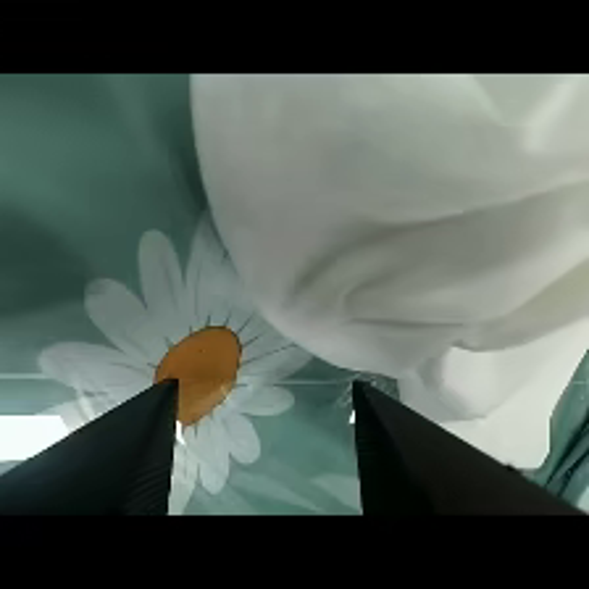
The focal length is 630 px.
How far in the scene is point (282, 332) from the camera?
23.6 centimetres

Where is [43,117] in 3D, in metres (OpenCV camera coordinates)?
(-0.053, -0.043, 0.144)

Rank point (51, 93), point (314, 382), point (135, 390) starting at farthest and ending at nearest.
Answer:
point (314, 382) → point (135, 390) → point (51, 93)

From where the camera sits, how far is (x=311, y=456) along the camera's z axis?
29.2cm

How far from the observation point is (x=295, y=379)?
0.26 meters

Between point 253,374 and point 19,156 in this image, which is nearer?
point 19,156

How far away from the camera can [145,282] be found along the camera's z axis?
0.18m

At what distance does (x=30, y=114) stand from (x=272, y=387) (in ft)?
0.46

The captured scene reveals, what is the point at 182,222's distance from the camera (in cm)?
18.4

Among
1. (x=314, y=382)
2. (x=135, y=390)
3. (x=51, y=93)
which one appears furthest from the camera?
(x=314, y=382)

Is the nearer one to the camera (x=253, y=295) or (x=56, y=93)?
(x=56, y=93)

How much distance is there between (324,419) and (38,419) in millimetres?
145

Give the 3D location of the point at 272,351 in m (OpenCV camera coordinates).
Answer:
(-0.001, 0.017, 0.238)

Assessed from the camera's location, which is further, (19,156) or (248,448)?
(248,448)

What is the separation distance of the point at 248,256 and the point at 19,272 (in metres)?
0.08

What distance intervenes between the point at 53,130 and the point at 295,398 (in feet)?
0.50

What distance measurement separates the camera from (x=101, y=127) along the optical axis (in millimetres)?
155

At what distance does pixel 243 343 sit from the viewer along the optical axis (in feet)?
0.74

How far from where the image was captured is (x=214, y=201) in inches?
7.63

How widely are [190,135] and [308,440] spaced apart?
0.16 m

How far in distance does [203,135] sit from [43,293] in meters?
0.06

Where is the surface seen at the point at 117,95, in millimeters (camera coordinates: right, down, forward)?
(-39, -51, 155)

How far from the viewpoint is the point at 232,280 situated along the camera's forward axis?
20.8 cm
